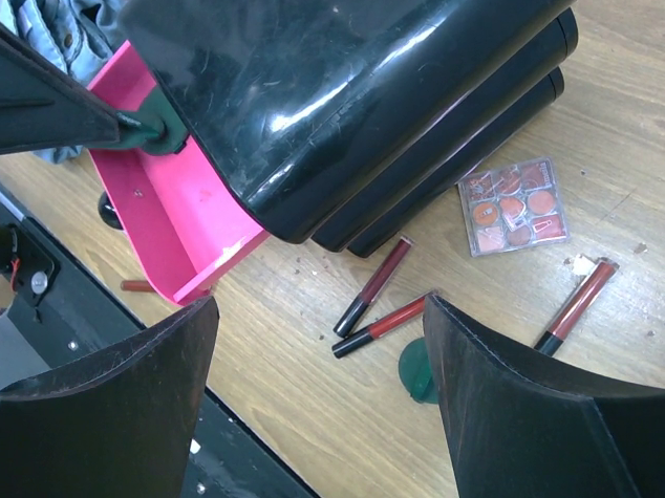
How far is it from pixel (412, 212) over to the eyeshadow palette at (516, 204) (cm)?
8.1
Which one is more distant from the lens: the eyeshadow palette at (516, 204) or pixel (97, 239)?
pixel (97, 239)
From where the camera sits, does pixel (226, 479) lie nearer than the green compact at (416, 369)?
no
